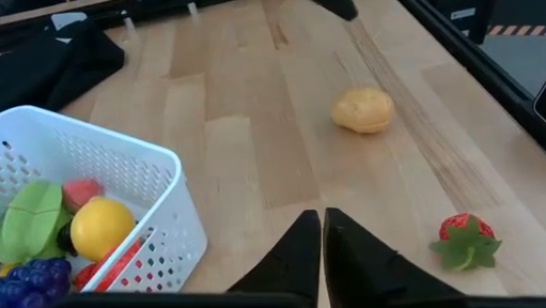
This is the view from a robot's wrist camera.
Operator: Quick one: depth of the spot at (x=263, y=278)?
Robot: 6.3 centimeters.
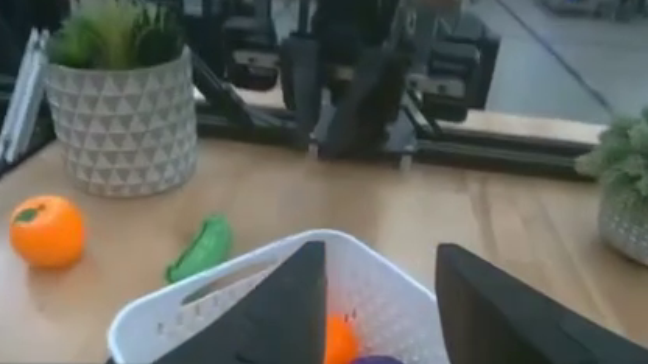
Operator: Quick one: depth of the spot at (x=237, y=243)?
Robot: 44.0 centimeters.
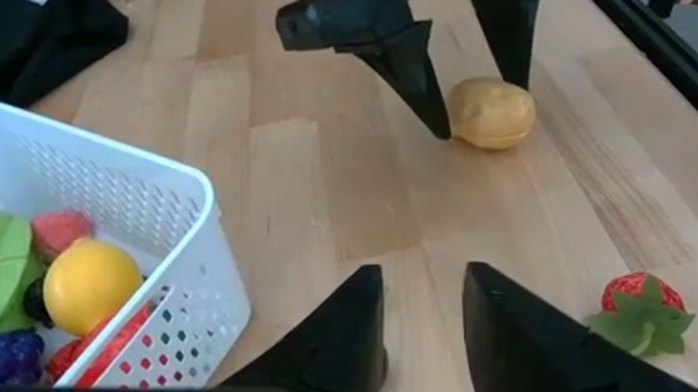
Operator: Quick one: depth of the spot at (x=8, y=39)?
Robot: 45.2 centimeters.
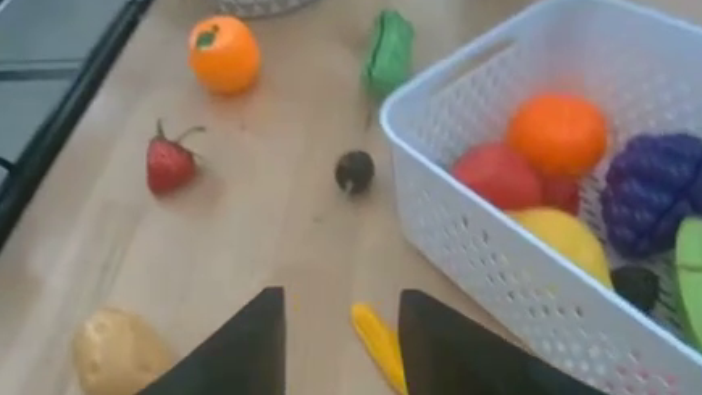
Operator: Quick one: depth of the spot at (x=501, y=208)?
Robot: 27.4 centimeters.
